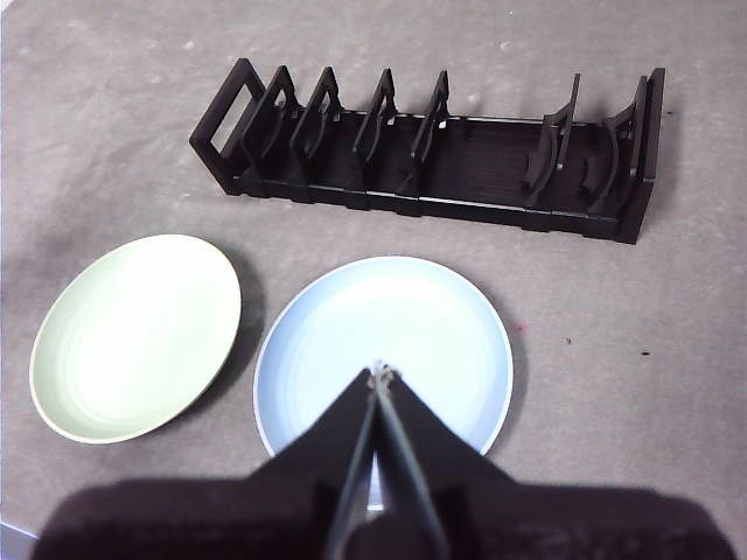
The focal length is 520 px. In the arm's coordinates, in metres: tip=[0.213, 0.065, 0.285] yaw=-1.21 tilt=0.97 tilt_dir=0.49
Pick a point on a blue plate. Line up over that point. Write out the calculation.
Blue plate: at (383, 350)
Where the gripper would land: (460, 552)
Gap right in the picture: about -0.051 m
Gap up in the picture: about 0.148 m
Picture right, in the arm's axes = (cos(yaw), sin(yaw)) = (cos(-1.21), sin(-1.21)) = (0.353, -0.936)
Picture up, in the arm's axes = (-sin(yaw), cos(yaw)) = (0.936, 0.353)
Move = gap right * picture right + gap up * picture up = -0.051 * (0.353, -0.936) + 0.148 * (0.936, 0.353) = (0.121, 0.100) m
New position = tip + move = (0.213, 0.065) + (0.121, 0.100) = (0.334, 0.165) m
Distance to move = sqrt(0.121^2 + 0.100^2) = 0.157 m
Already lined up (within 0.02 m)? 0.157 >= 0.02, so no
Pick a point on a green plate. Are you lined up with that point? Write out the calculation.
Green plate: at (134, 335)
Where the gripper would land: (460, 552)
Gap right in the picture: about -0.288 m
Gap up in the picture: about 0.185 m
Picture right, in the arm's axes = (cos(yaw), sin(yaw)) = (cos(-1.21), sin(-1.21)) = (0.353, -0.936)
Picture up, in the arm's axes = (-sin(yaw), cos(yaw)) = (0.936, 0.353)
Move = gap right * picture right + gap up * picture up = -0.288 * (0.353, -0.936) + 0.185 * (0.936, 0.353) = (0.071, 0.335) m
New position = tip + move = (0.213, 0.065) + (0.071, 0.335) = (0.284, 0.400) m
Distance to move = sqrt(0.071^2 + 0.335^2) = 0.342 m
Lined up (within 0.02 m)? 0.342 >= 0.02, so no
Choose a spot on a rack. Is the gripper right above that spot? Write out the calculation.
Rack: at (432, 152)
Where the gripper would land: (460, 552)
Gap right in the picture: about 0.001 m
Gap up in the picture: about 0.351 m
Picture right, in the arm's axes = (cos(yaw), sin(yaw)) = (cos(-1.21), sin(-1.21)) = (0.353, -0.936)
Picture up, in the arm's axes = (-sin(yaw), cos(yaw)) = (0.936, 0.353)
Move = gap right * picture right + gap up * picture up = 0.001 * (0.353, -0.936) + 0.351 * (0.936, 0.353) = (0.329, 0.123) m
New position = tip + move = (0.213, 0.065) + (0.329, 0.123) = (0.542, 0.188) m
Distance to move = sqrt(0.329^2 + 0.123^2) = 0.351 m
Lined up (within 0.02 m)? 0.351 >= 0.02, so no
